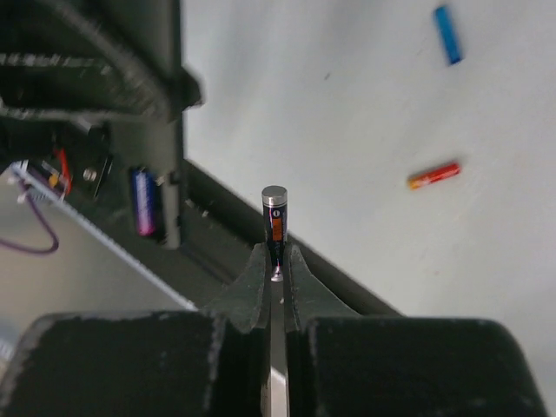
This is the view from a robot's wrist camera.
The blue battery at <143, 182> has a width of 13 millimeters.
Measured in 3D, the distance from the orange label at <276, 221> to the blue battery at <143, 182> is 84 millimeters.
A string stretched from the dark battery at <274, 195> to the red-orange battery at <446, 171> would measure 205 millimeters.
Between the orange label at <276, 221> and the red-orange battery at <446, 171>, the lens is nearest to the orange label.
